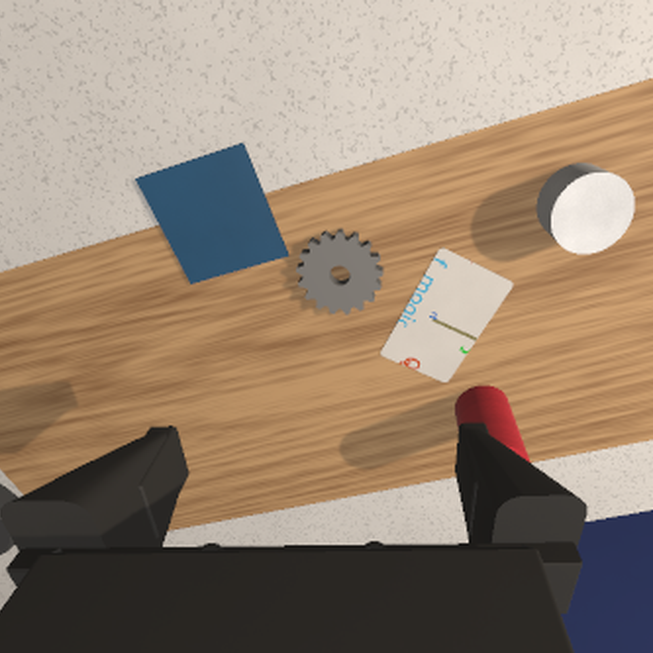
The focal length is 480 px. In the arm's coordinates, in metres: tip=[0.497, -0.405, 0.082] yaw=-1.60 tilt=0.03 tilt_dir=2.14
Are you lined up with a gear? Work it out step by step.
Gear: pixel (346, 257)
Going straight down, the gripper lands at: (354, 265)
Offset right in the image: about -0.005 m
Offset up in the image: about 0.004 m
Image right, in the arm's axes = (cos(yaw), sin(yaw)) = (cos(-1.60), sin(-1.60)) = (-0.029, -1.000)
Image up, in the arm's axes = (-sin(yaw), cos(yaw)) = (1.000, -0.029)
Move = offset right * image right + offset up * image up = -0.005 * (-0.029, -1.000) + 0.004 * (1.000, -0.029) = (0.004, 0.005) m
New position = tip + move = (0.497, -0.405) + (0.004, 0.005) = (0.501, -0.400) m
Length of the move = sqrt(0.004^2 + 0.005^2) = 0.006 m
Lined up (within 0.02 m)? 0.006 < 0.02, so yes
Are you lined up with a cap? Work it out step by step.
Cap: pixel (585, 208)
Going straight down, the gripper lands at: (354, 265)
Offset right in the image: about 0.124 m
Offset up in the image: about 0.039 m
Image right, in the arm's axes = (cos(yaw), sin(yaw)) = (cos(-1.60), sin(-1.60)) = (-0.029, -1.000)
Image up, in the arm's axes = (-sin(yaw), cos(yaw)) = (1.000, -0.029)
Move = offset right * image right + offset up * image up = 0.124 * (-0.029, -1.000) + 0.039 * (1.000, -0.029) = (0.035, -0.125) m
New position = tip + move = (0.497, -0.405) + (0.035, -0.125) = (0.532, -0.530) m
Length of the move = sqrt(0.035^2 + (-0.125)^2) = 0.130 m
Lined up (within 0.02 m)? 0.130 >= 0.02, so no
